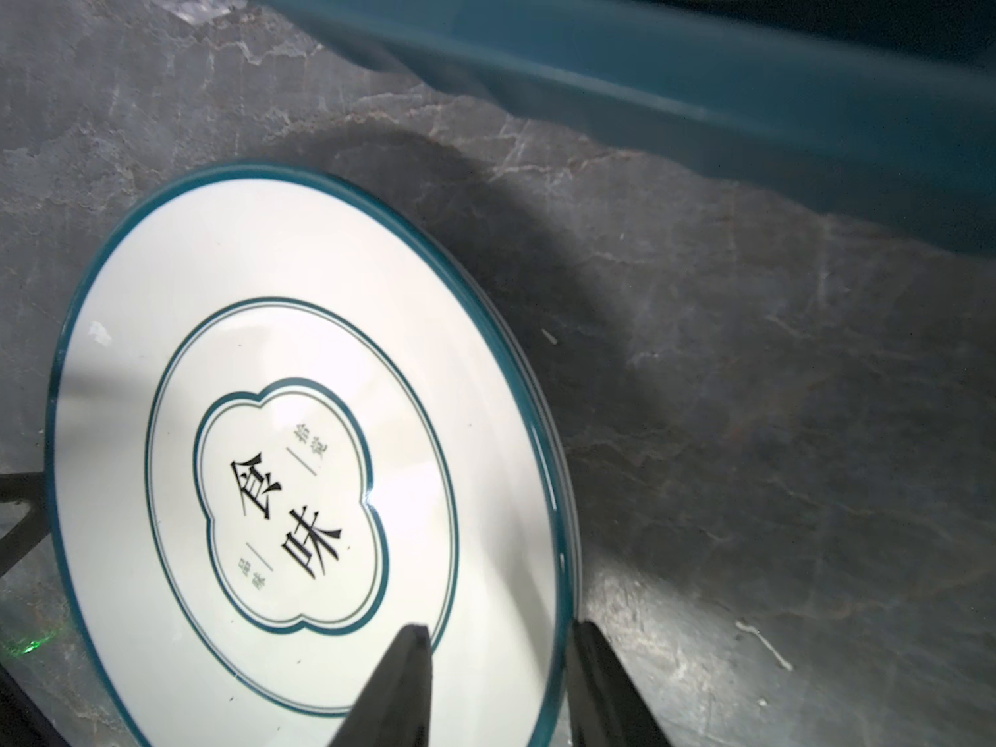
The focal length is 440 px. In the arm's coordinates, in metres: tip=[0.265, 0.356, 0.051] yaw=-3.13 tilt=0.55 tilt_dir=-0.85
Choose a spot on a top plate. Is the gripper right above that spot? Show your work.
Top plate: at (309, 485)
Spot straight below the gripper: (512, 606)
Offset right in the picture ≈ -0.073 m
Offset up in the picture ≈ 0.019 m
Picture right, in the arm's axes = (cos(yaw), sin(yaw)) = (cos(-3.13), sin(-3.13)) = (-1.000, -0.012)
Picture up, in the arm's axes = (-sin(yaw), cos(yaw)) = (0.012, -1.000)
Move = offset right × picture right + offset up × picture up = -0.073 × (-1.000, -0.012) + 0.019 × (0.012, -1.000) = (0.073, -0.018) m
New position = tip + move = (0.265, 0.356) + (0.073, -0.018) = (0.338, 0.338) m
Distance to move = √(0.073² + (-0.018)²) = 0.075 m
Lined up (within 0.02 m)? 0.075 ≥ 0.02, so no
